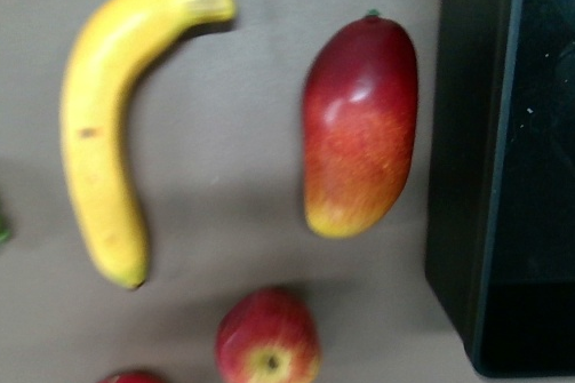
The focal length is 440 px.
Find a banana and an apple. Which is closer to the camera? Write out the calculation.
Banana: pixel (138, 23), depth ~ 23.9 cm
Apple: pixel (266, 349), depth ~ 27.0 cm
Depths: 23.9 < 27.0
Closer to the camera: banana
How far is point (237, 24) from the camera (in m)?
0.26
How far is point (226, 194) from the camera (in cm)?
29.8
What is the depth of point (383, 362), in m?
0.33
